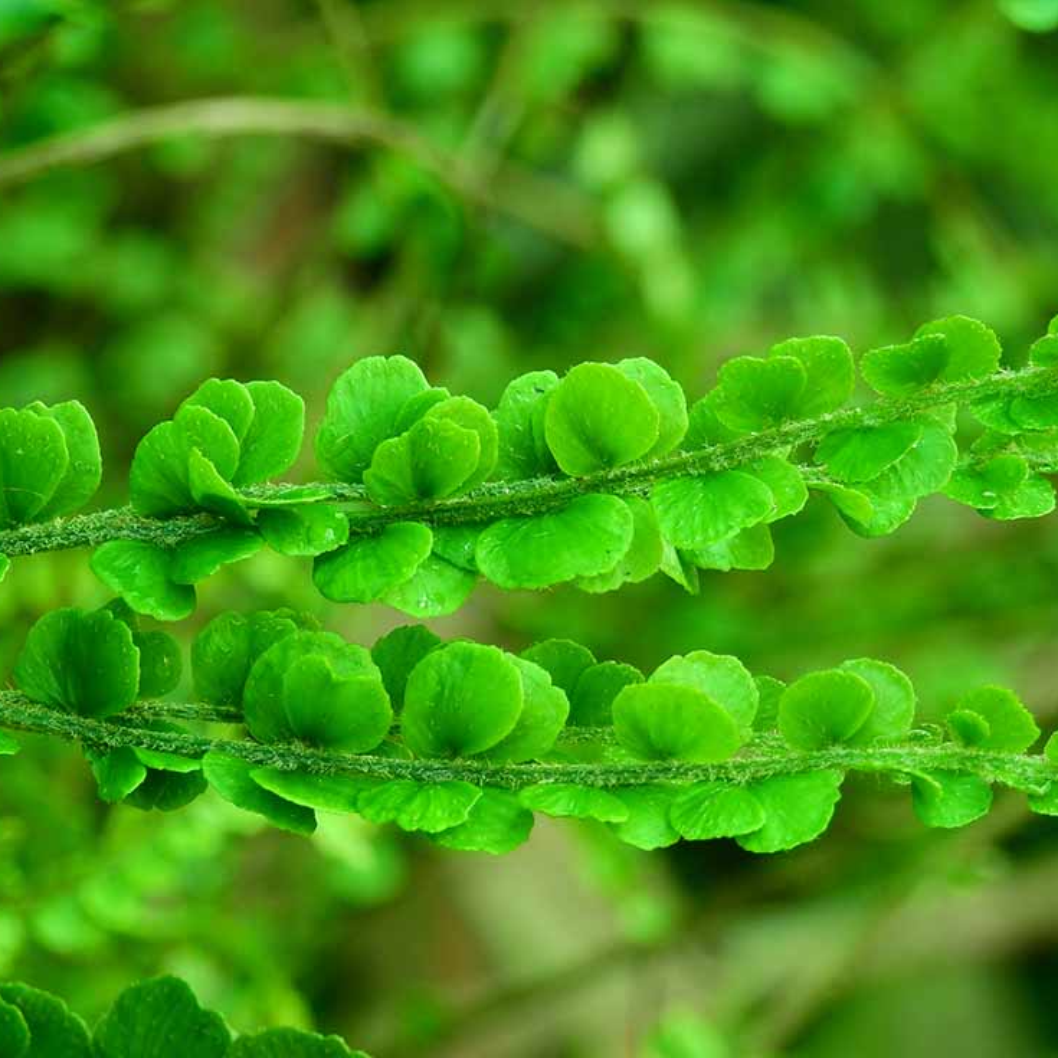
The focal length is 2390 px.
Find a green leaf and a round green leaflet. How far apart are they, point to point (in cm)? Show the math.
Green leaf: pixel (556, 544), depth ≈ 22.4 cm
Round green leaflet: pixel (79, 662), depth ≈ 23.2 cm
Difference in the image plane ≈ 4.8 cm
Depth difference = 23.2 − 22.4 = 0.8 cm
Distance = √(difference in the image plane² + depth difference²) = √(4.8² + 0.8²) = 4.9 cm
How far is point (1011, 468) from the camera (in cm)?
23.1
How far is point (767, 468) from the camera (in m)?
0.230
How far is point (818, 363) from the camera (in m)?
0.232
